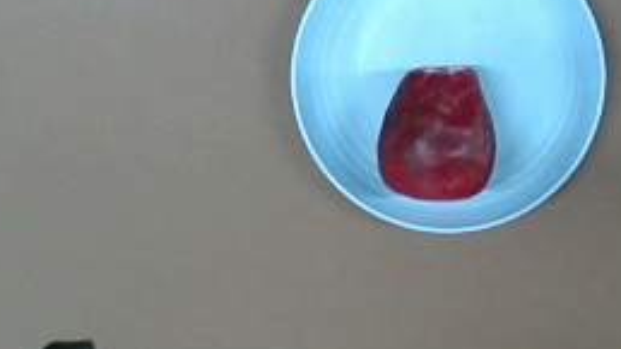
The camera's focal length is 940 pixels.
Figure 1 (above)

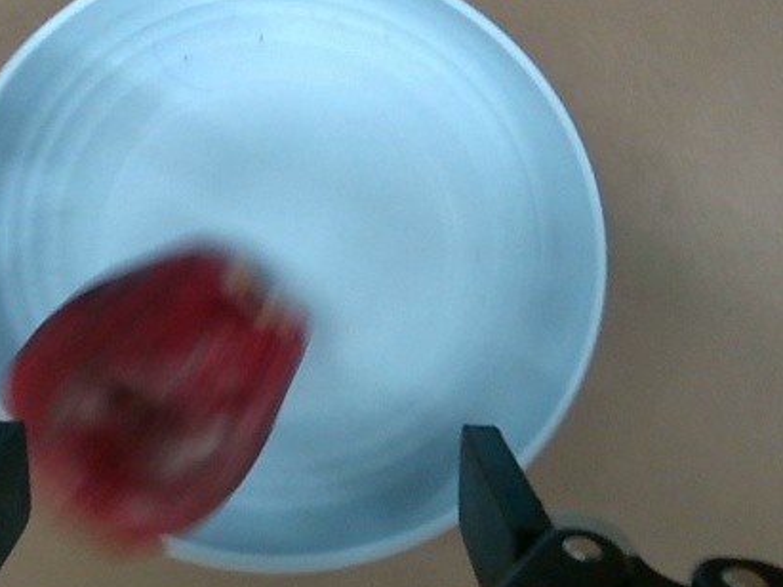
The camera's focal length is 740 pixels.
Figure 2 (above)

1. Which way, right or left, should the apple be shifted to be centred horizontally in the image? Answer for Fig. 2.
Right.
